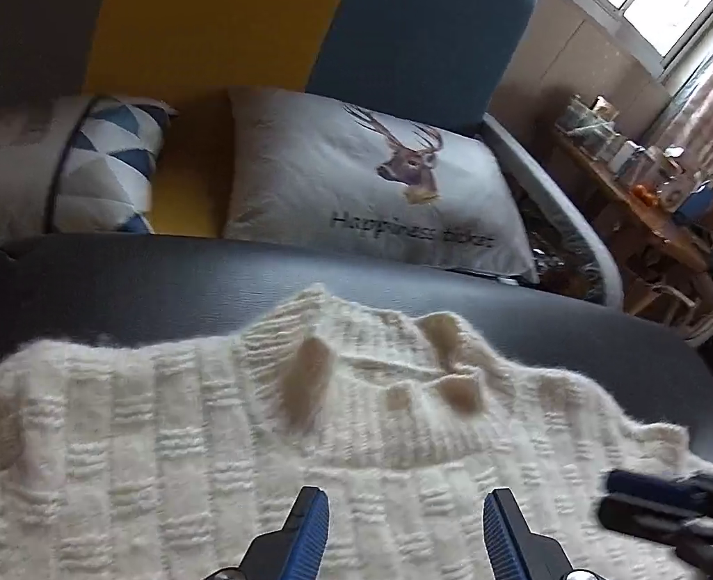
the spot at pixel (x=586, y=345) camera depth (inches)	14.3
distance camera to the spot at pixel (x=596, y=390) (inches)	11.0
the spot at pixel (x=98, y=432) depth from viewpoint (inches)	5.5
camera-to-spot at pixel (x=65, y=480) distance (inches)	4.8
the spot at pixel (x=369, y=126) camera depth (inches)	24.8
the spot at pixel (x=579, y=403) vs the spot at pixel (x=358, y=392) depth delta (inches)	2.3
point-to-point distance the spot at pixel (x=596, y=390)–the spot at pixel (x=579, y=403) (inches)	1.0
